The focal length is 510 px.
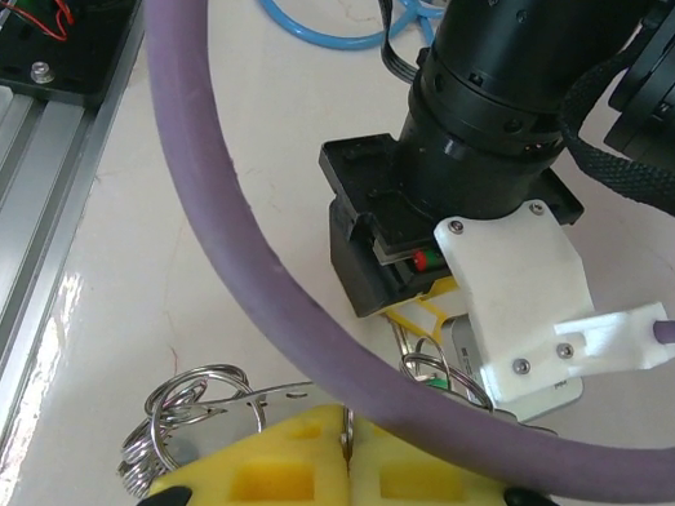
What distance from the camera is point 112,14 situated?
0.346 meters

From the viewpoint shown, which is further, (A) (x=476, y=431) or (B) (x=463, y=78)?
(B) (x=463, y=78)

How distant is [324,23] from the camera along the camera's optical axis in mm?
415

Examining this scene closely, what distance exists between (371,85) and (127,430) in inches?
11.49

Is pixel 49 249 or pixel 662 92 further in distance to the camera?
pixel 49 249

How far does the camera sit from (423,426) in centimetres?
6.2

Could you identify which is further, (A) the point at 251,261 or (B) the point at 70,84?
(B) the point at 70,84

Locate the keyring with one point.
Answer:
(208, 395)

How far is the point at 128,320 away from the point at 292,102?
0.191 m

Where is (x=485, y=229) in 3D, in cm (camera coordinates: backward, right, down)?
(-18.9, 5.5, -0.9)

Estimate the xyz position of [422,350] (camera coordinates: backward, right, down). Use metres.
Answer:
(-0.293, 0.049, 0.056)

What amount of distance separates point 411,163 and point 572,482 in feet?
0.470

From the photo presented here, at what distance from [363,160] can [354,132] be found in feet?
0.520

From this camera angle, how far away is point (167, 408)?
0.219 meters

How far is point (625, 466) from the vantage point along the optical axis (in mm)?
65

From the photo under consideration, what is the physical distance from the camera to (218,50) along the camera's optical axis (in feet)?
1.217

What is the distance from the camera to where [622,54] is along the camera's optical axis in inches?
5.39

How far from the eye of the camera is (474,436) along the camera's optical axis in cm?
6.2
